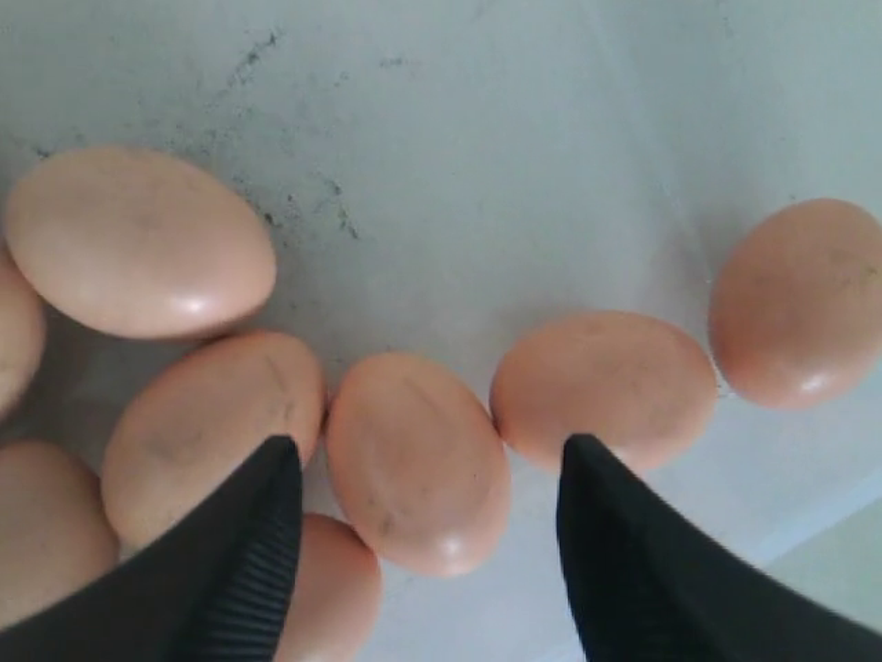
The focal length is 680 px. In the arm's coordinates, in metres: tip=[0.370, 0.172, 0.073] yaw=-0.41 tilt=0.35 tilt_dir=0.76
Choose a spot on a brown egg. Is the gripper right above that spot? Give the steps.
Brown egg: pixel (414, 484)
Going straight down, the gripper lands at: (410, 434)
Gap right in the image: about 0.000 m
Gap up in the image: about -0.011 m
Image right, in the arm's axes = (cos(yaw), sin(yaw)) = (cos(-0.41), sin(-0.41)) = (0.917, -0.399)
Image up, in the arm's axes = (-sin(yaw), cos(yaw)) = (0.399, 0.917)
Move = gap right * image right + gap up * image up = 0.000 * (0.917, -0.399) + (-0.011) * (0.399, 0.917) = (-0.004, -0.010) m
Goal = tip + move = (0.370, 0.172) + (-0.004, -0.010) = (0.366, 0.162) m
Length of the move = sqrt((-0.004)^2 + (-0.010)^2) = 0.011 m
Lined up (within 0.02 m)? 0.011 < 0.02, so yes
